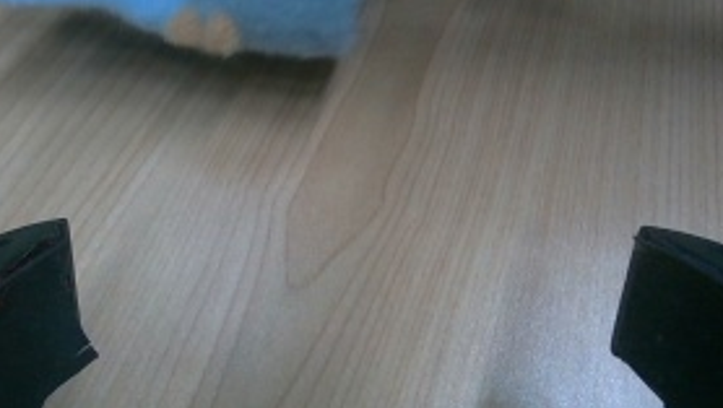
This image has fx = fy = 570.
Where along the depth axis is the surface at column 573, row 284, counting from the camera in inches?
It's about 5 inches away.
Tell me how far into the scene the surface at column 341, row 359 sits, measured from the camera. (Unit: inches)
About 5 inches from the camera.
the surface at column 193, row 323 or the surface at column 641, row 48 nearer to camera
That would be the surface at column 193, row 323.
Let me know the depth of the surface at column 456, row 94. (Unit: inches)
Its depth is about 7 inches.
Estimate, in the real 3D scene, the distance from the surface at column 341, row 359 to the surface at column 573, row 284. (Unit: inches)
~2 inches
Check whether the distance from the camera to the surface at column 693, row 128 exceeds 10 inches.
no
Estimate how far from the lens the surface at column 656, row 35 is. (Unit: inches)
Looks like 8 inches.
